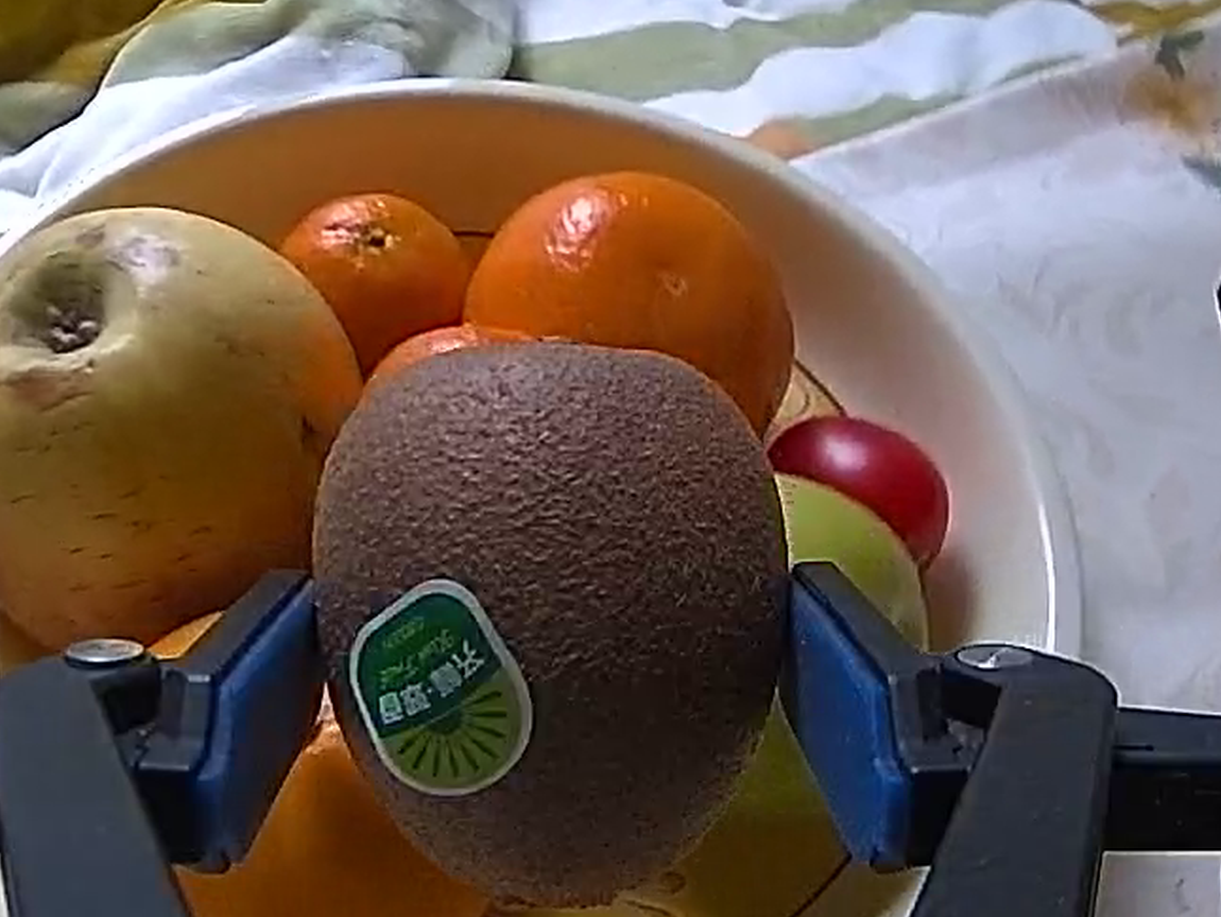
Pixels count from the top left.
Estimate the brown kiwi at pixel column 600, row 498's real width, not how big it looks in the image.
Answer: 44 millimeters
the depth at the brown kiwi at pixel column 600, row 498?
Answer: 127 millimeters
